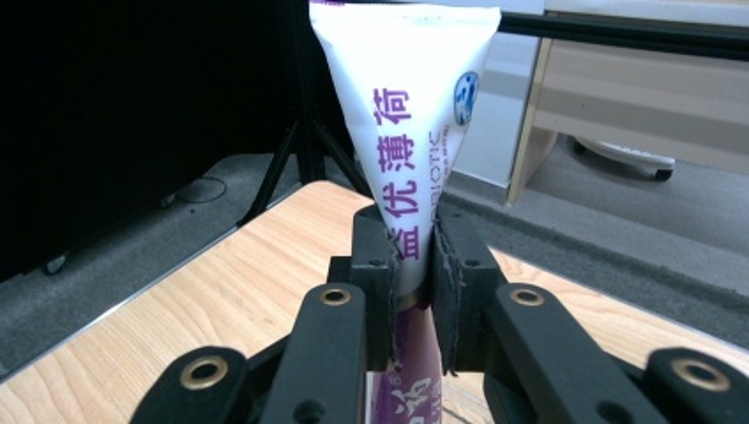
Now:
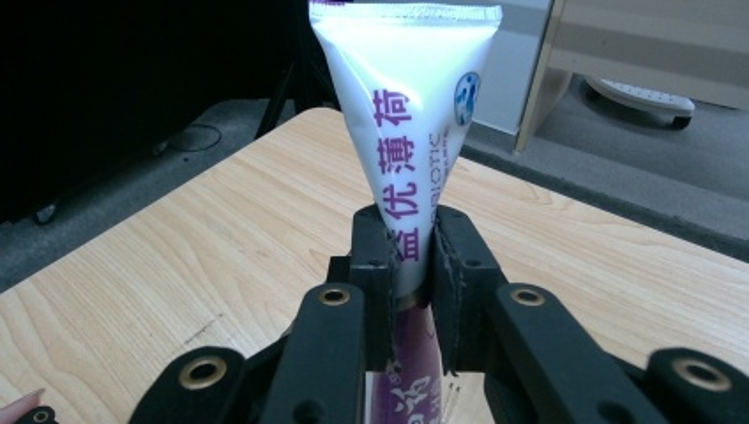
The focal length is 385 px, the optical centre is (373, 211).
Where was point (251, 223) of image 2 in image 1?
[259, 292]
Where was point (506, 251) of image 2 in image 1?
hidden
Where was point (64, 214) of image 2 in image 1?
[73, 265]
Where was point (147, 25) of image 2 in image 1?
[163, 90]
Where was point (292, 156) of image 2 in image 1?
[295, 228]
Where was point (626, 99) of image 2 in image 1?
[610, 153]
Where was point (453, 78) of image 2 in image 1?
moved
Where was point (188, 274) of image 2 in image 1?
[204, 340]
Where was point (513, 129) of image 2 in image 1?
[504, 183]
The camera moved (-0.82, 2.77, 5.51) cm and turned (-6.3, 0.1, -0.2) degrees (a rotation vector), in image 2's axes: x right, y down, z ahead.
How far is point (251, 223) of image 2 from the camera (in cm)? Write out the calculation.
In image 1: (259, 292)
Lens distortion: small
With the camera's turn undone = (259, 292) rotated by (6.3, -0.1, 0.2) degrees = (260, 248)
Shift in y = 248 - 223 = 25 px
Pixels from centre = 248 - 211 = 37 px
Depth = (focal length × move down - pixels from centre × move ahead) / shift = (385 × 2.77 - 37 × 5.51) / 25 = (1066.45 - 203.87) / 25 = 862.58 / 25 = 34.5 cm
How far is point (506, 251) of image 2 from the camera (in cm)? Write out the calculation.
In image 1: hidden, so can't triangulate
Estimated depth ≈ 30.5 cm
